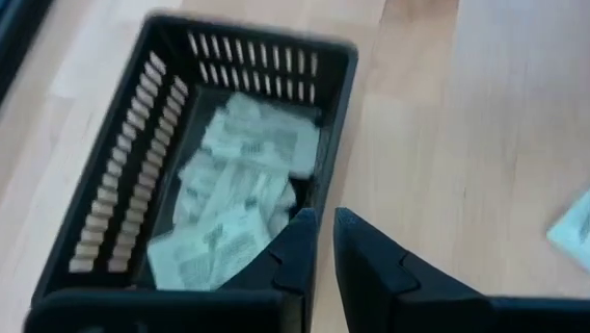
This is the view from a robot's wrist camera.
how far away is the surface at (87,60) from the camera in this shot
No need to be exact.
Approximately 23 cm
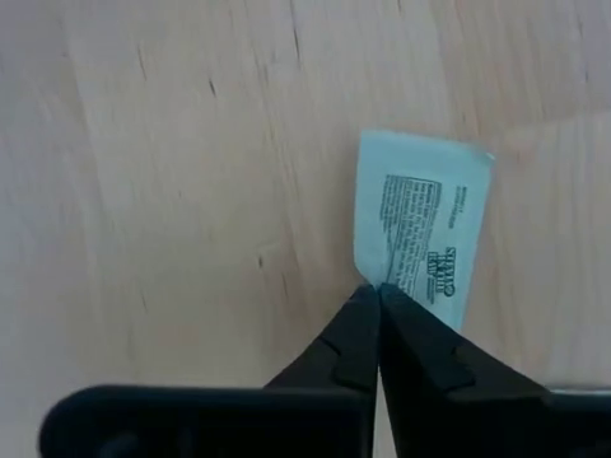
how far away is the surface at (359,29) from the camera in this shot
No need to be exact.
Approximately 9 cm
